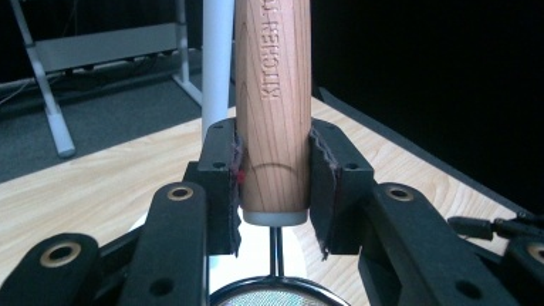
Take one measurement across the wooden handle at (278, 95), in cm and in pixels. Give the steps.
Actual size ≈ 2.3 cm
Edges: (237, 95), (310, 95)
Size in pixels = 310 - 237 = 73 px
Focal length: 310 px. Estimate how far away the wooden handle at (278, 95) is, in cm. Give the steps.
Depth = focal length · actual size / size in pixels = 310 · 2.3 / 73 = 9.8 cm
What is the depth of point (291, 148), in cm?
9.6
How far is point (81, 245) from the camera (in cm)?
5.9
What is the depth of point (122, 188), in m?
0.429
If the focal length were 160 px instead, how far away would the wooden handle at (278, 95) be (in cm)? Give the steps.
Depth = focal length · actual size / size in pixels = 160 · 2.3 / 73 = 5.0 cm
